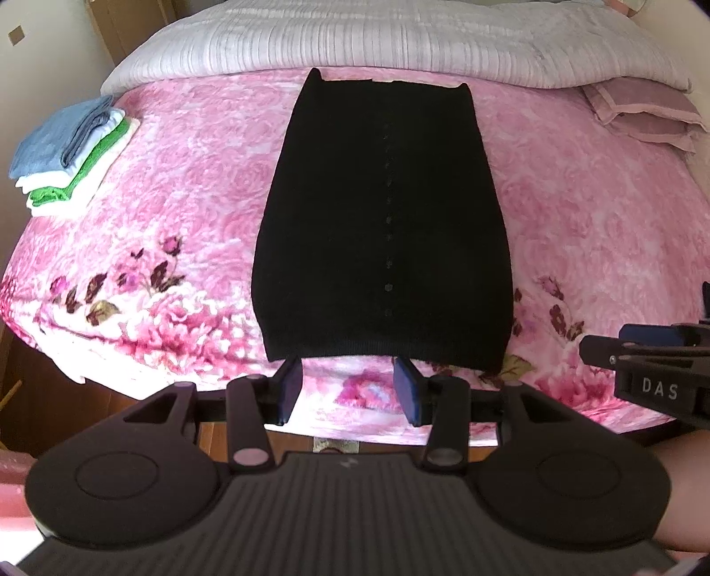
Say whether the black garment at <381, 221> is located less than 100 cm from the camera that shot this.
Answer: Yes
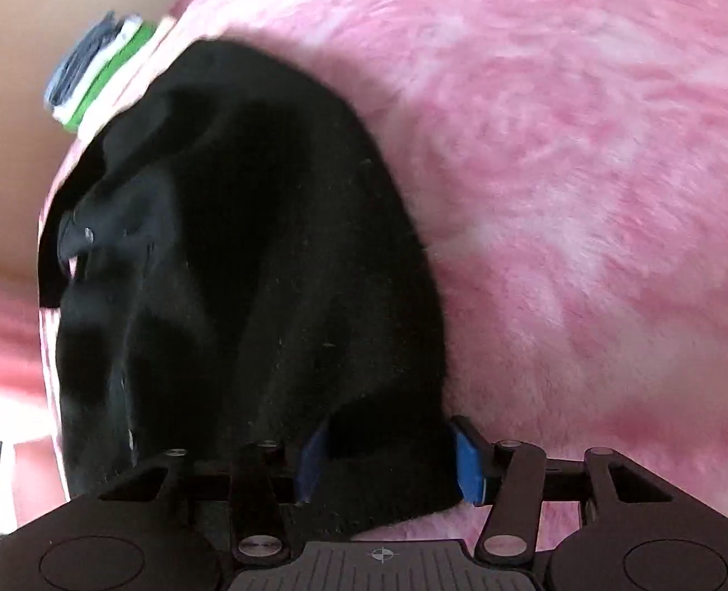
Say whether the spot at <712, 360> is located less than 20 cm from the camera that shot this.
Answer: Yes
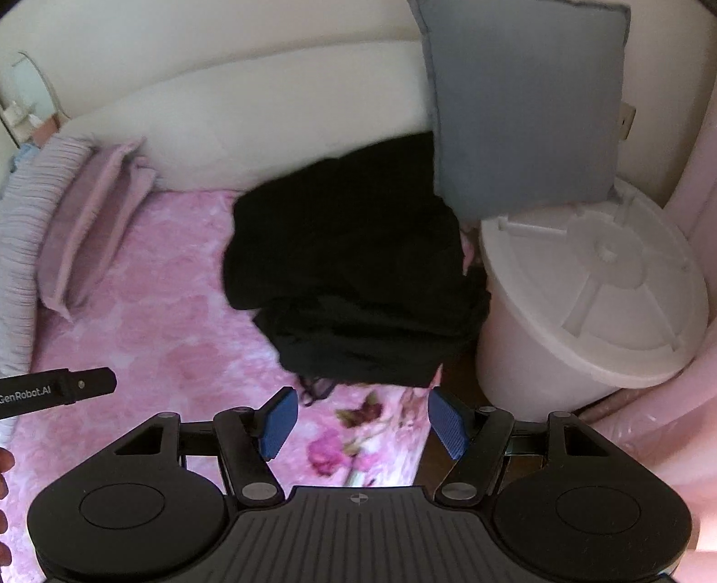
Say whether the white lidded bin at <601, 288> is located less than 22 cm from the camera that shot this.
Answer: No
